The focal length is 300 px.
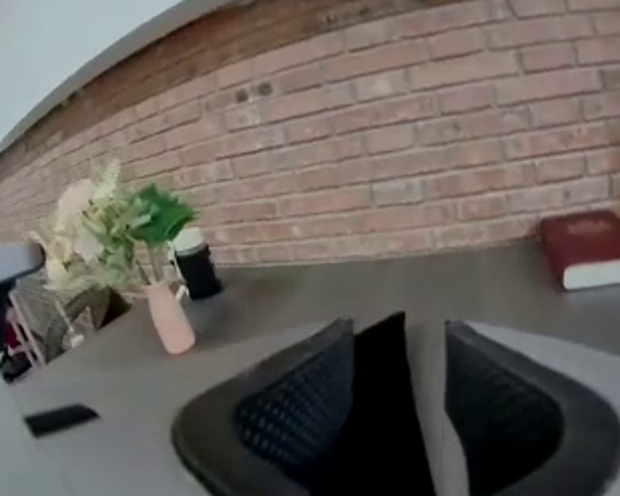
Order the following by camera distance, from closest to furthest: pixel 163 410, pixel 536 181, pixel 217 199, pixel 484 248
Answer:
1. pixel 163 410
2. pixel 536 181
3. pixel 484 248
4. pixel 217 199

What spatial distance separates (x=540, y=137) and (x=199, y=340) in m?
0.774

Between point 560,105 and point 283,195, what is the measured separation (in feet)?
2.207

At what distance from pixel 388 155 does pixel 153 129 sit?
0.732 meters

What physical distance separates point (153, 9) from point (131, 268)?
0.596m

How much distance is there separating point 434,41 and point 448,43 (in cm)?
3.0

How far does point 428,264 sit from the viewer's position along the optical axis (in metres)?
0.613

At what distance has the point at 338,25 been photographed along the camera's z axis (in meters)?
0.545

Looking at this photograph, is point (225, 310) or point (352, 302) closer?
point (352, 302)

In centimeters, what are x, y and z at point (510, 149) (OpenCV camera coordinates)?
(40.2, -18.8, 49.6)

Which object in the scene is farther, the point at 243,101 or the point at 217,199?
the point at 217,199

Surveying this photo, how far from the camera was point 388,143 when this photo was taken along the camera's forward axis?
604 millimetres

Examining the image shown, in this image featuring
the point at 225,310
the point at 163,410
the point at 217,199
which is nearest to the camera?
the point at 163,410

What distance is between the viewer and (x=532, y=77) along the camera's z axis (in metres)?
0.418

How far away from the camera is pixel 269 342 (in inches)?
20.65

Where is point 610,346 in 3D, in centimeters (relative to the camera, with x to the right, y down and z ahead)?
(34.1, 14.5, 25.2)

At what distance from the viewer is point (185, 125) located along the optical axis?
0.824 m

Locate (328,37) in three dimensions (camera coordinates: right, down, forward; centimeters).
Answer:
(1.8, -45.7, 56.5)

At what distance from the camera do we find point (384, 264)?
26.64 inches

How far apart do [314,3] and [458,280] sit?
673 mm

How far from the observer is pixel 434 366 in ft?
1.194

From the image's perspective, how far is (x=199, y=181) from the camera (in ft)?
2.857

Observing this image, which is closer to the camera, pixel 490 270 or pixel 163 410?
pixel 163 410
